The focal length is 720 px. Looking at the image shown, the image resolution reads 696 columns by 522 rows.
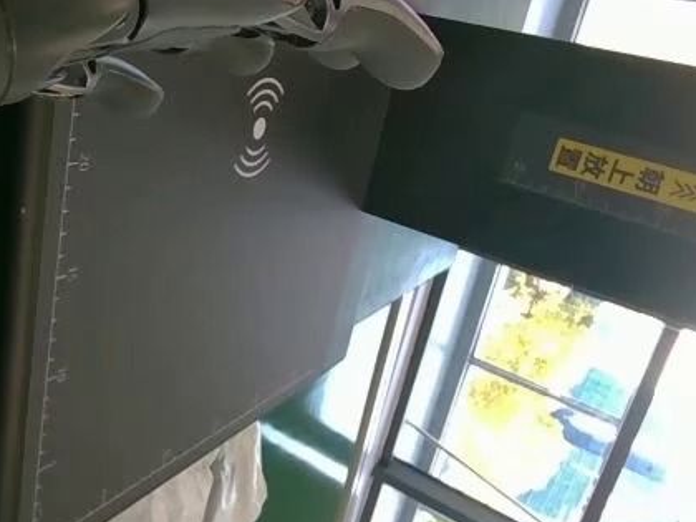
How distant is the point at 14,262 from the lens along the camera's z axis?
0.252m

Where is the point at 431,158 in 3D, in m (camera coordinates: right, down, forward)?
(0.053, -0.068, 0.484)

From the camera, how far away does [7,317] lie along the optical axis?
260 mm

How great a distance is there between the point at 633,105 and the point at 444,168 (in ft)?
0.379

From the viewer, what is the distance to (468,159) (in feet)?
1.544

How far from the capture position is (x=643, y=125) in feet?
1.369

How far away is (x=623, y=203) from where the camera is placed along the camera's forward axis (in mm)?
430

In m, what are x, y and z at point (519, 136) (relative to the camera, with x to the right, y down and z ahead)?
(0.102, -0.076, 0.452)

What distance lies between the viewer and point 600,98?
0.426 meters

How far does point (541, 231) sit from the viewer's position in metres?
0.457

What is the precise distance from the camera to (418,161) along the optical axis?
488 mm

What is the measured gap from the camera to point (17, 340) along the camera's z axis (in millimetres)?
264

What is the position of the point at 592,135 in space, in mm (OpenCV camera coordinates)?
(138, -73, 432)

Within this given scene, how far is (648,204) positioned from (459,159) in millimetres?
113
